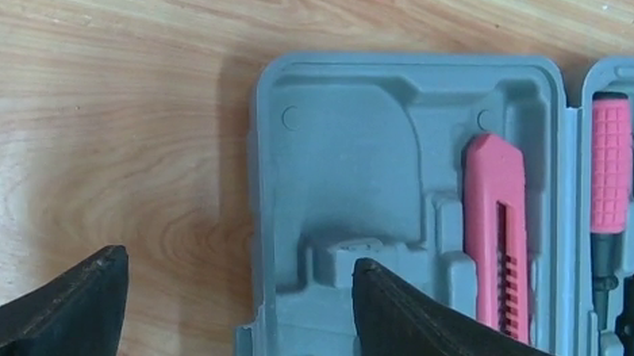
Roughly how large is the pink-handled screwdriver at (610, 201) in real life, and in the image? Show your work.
Real span ≈ 7.9 cm
Edge pixels: (610, 290), (612, 92)
Apparent span = √((612 − 610)² + (290 − 92)²) = 198 px
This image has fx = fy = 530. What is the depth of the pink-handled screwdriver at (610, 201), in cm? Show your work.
Depth = focal length × real span / apparent span = 530 × 7.9 / 198 = 21.1 cm
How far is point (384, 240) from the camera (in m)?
0.197
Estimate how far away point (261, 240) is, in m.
0.175
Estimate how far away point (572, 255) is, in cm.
20.5
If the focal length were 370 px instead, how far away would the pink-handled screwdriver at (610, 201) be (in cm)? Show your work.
Depth = focal length × real span / apparent span = 370 × 7.9 / 198 = 14.8 cm
